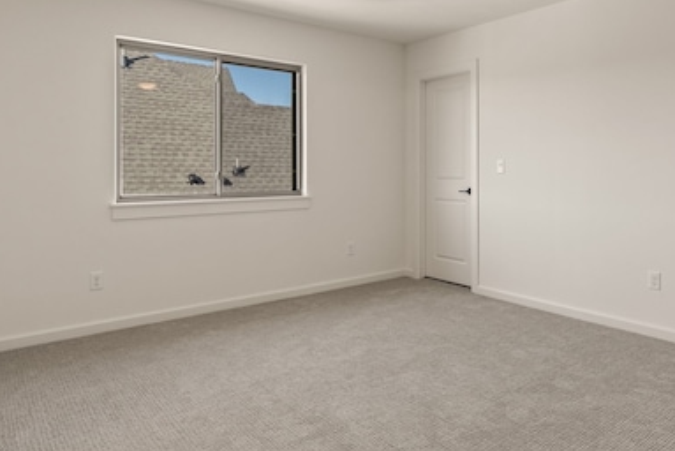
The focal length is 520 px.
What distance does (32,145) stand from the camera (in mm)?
3701

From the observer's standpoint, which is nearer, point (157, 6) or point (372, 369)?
point (372, 369)

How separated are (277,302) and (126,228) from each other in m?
1.37

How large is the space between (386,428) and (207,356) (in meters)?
1.46

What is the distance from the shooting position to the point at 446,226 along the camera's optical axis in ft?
17.0

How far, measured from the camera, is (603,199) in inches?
143

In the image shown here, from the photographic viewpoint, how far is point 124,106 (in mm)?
4089

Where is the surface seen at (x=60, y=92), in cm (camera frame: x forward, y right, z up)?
(376, -184, 92)

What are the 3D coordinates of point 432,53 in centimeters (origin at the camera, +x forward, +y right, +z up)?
(503, 97, 174)

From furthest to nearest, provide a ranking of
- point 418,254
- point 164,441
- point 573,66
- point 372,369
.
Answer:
point 418,254 > point 573,66 > point 372,369 > point 164,441

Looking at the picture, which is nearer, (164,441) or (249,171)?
(164,441)

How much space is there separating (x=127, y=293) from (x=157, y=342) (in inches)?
22.4

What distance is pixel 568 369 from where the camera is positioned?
9.55 ft

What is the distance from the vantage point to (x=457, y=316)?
4.07m

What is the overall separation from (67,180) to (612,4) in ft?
13.3

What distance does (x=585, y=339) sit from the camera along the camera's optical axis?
3391 mm

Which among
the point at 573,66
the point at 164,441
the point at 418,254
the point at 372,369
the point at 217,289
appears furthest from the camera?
the point at 418,254

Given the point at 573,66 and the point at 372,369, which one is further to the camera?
the point at 573,66

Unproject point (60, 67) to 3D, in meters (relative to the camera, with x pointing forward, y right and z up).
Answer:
(3.74, -1.84, 1.08)

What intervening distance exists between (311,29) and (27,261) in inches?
113

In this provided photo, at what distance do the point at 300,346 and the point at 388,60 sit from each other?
3.13 m

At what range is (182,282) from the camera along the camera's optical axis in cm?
434

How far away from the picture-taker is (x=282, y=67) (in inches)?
188
